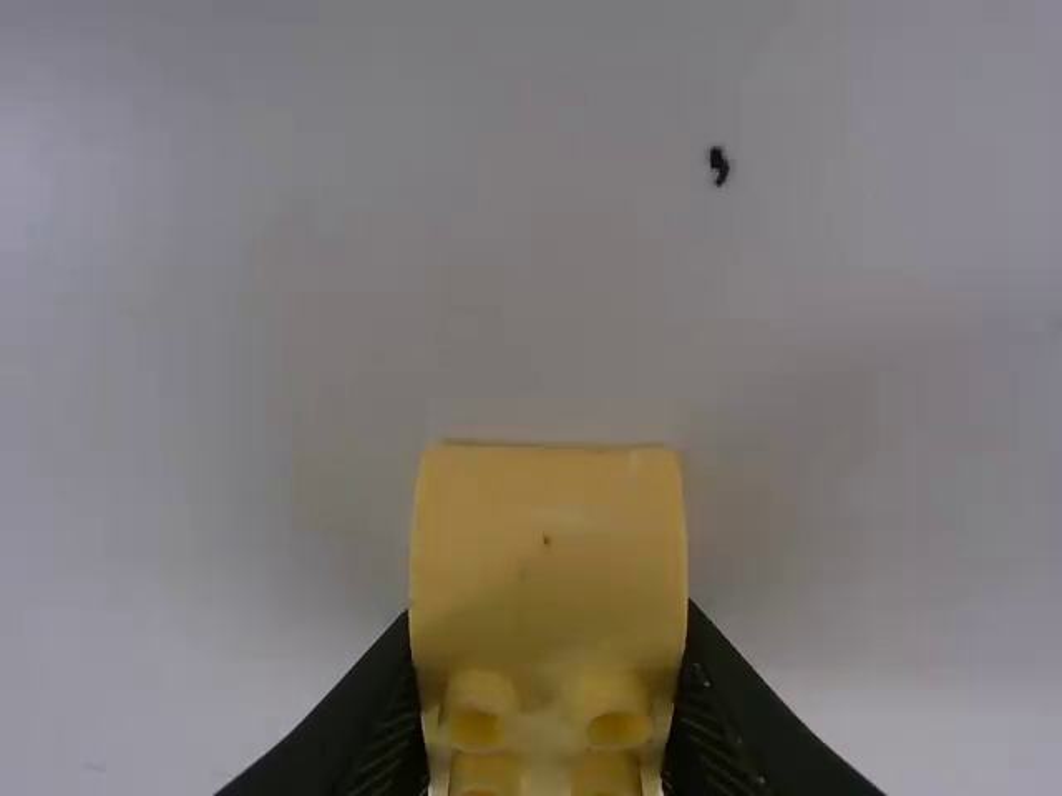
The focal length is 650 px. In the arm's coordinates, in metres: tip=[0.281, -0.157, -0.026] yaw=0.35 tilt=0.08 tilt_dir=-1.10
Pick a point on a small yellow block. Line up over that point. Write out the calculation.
Small yellow block: at (548, 556)
Going straight down, the gripper lands at: (548, 639)
Gap right in the picture ≈ 0.000 m
Gap up in the picture ≈ 0.026 m
Picture right, in the arm's axes = (cos(yaw), sin(yaw)) = (cos(0.35), sin(0.35)) = (0.939, 0.343)
Picture up, in the arm's axes = (-sin(yaw), cos(yaw)) = (-0.343, 0.939)
Move = gap right × picture right + gap up × picture up = 0.000 × (0.939, 0.343) + 0.026 × (-0.343, 0.939) = (-0.009, 0.024) m
New position = tip + move = (0.281, -0.157) + (-0.009, 0.024) = (0.272, -0.133) m
Distance to move = √((-0.009)² + 0.024²) = 0.026 m
Lined up before the move (within 0.02 m)? 0.026 ≥ 0.02, so no
